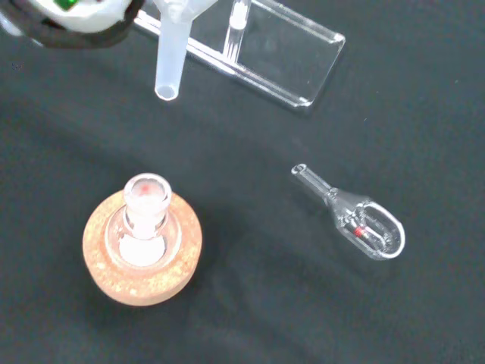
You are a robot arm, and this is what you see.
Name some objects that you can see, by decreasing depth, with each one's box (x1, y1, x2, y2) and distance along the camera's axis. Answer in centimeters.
1. clear acrylic stand: [135, 0, 345, 109], 44.9 cm
2. clear glass scoop: [292, 164, 405, 260], 37.1 cm

